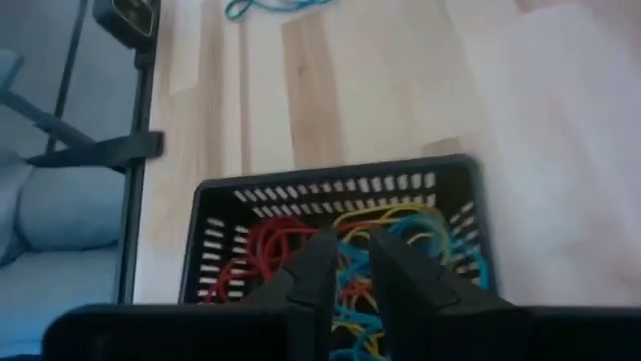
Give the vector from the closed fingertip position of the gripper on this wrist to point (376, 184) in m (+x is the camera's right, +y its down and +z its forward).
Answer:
(0.018, -0.018, 0.067)

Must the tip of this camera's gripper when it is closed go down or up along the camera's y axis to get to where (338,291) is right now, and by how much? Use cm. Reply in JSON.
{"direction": "down", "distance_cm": 4.6}

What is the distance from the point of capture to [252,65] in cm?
28.9

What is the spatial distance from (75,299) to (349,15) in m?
0.604

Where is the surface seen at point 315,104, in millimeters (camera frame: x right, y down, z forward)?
(-5, -61, 255)

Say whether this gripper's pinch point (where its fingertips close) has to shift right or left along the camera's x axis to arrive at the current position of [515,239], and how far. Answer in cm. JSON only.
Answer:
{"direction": "right", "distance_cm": 9.9}

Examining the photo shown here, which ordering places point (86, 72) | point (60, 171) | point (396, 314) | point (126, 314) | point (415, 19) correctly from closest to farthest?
point (126, 314), point (396, 314), point (415, 19), point (60, 171), point (86, 72)

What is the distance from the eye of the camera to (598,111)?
191 millimetres

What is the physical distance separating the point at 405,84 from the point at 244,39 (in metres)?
0.161

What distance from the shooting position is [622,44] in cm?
19.9

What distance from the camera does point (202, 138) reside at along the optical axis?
280 millimetres

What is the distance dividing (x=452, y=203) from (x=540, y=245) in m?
0.055

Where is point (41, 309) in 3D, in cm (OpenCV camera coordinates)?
(-46.5, 20.9, 53.5)

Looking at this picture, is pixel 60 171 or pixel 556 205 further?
pixel 60 171

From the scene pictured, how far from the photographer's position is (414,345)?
0.069 meters

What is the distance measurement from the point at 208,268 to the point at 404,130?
6.07 inches

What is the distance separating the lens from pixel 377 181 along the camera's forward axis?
17.4 centimetres

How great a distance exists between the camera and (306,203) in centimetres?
20.3

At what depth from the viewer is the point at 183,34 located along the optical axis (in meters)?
0.334

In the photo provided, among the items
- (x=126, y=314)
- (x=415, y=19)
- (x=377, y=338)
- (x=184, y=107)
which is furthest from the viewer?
(x=184, y=107)

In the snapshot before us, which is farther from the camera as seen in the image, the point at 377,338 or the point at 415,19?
the point at 415,19

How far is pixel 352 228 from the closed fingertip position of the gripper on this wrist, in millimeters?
97

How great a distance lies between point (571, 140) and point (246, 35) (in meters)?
0.271

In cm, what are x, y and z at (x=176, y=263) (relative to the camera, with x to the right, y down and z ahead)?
(-11.1, 6.1, 24.7)

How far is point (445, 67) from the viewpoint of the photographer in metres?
0.231

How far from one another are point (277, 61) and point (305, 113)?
0.208 feet

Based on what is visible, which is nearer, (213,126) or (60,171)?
(213,126)
